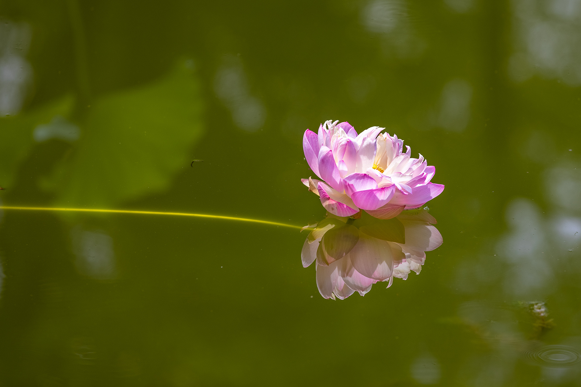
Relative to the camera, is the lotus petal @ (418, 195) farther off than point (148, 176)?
No.

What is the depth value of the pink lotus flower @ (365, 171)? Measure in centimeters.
61.1 cm.

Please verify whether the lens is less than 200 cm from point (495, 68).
Yes.

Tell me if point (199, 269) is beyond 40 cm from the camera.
Yes.

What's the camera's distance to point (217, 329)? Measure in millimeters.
546 mm.

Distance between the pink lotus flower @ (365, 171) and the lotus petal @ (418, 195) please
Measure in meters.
0.060 m.

